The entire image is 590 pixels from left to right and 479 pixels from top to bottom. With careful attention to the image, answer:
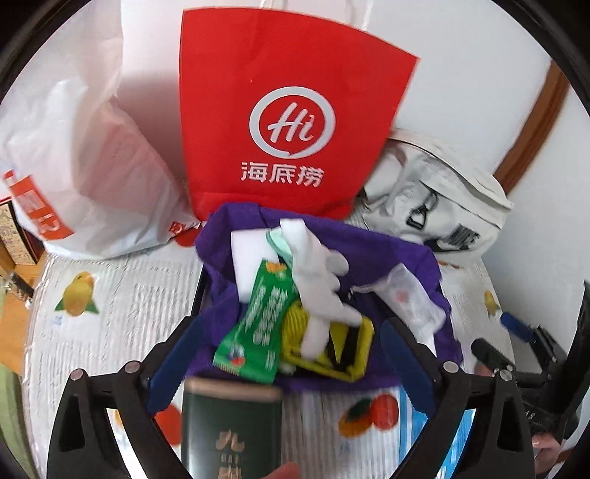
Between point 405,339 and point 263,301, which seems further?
point 263,301

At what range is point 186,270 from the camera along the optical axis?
0.26m

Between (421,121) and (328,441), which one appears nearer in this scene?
(328,441)

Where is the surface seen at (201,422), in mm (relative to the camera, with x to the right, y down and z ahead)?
(-67, 125, 126)

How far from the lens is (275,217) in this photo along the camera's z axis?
0.29 m

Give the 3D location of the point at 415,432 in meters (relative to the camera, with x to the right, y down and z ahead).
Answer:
(0.139, 0.198, 0.167)

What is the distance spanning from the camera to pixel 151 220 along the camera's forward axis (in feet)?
0.76

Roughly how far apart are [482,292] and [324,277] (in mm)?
427

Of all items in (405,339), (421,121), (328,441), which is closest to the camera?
(405,339)

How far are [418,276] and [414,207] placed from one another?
11.0 centimetres

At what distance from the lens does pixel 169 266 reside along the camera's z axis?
25.5 cm

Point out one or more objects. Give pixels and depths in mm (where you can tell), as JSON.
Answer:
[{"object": "purple towel", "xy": [369, 254], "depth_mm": 328}, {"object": "yellow pouch", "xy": [347, 350], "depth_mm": 219}, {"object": "white glove", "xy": [317, 280], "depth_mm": 198}, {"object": "dark green box", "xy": [229, 431], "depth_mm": 127}, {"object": "white mesh bag", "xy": [413, 299]}, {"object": "white plastic bag", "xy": [81, 177]}]

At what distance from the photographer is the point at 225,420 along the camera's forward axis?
13.1cm

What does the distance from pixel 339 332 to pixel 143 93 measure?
0.41 metres

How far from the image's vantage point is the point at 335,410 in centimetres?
20.4

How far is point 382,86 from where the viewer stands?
0.539 feet

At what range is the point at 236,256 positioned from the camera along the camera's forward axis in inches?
9.70

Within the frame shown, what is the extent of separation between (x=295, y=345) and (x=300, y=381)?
0.115ft
